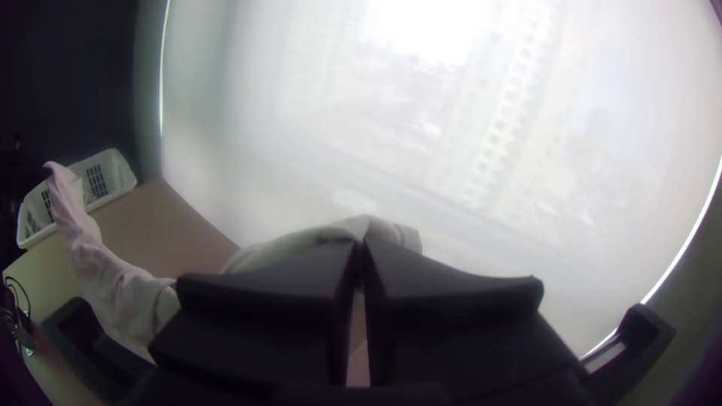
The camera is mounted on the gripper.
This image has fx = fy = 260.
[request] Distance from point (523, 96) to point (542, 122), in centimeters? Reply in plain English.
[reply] Point (523, 96) lies at a distance from point (542, 122) of about 6.5 centimeters.
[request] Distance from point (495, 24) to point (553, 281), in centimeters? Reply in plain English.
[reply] Point (495, 24) lies at a distance from point (553, 281) of about 60.7 centimeters.
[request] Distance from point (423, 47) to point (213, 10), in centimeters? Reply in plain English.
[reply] Point (423, 47) lies at a distance from point (213, 10) of about 65.6 centimeters.
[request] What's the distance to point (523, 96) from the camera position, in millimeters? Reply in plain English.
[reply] Point (523, 96) appears at a camera distance of 412 millimeters.
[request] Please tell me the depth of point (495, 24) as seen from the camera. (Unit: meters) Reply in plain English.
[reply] Point (495, 24) lies at roughly 0.375 meters from the camera.
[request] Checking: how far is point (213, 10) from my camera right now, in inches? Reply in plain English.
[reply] Measured from the camera, point (213, 10) is 23.4 inches away.
